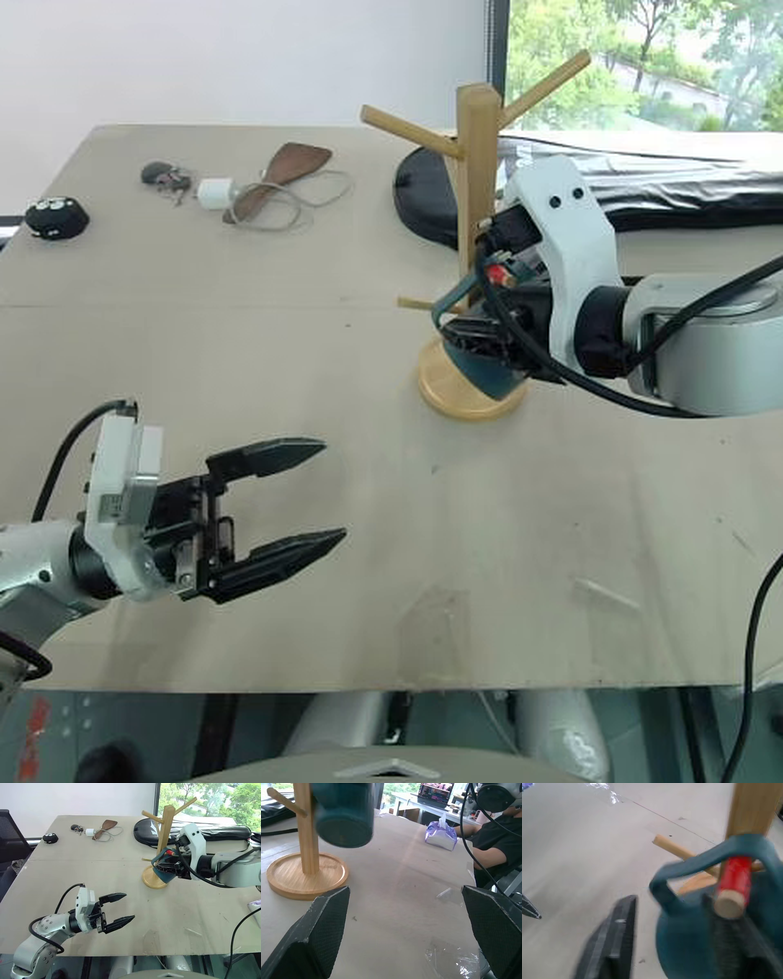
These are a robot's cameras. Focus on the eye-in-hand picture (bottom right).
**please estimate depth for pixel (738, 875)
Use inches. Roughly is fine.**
approx. 3 inches

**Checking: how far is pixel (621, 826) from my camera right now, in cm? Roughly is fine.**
approx. 37 centimeters

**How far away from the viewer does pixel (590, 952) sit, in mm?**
approx. 63 millimeters

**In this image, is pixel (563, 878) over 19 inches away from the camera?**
no

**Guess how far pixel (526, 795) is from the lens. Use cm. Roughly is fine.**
approx. 49 centimeters

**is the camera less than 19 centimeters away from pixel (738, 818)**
yes

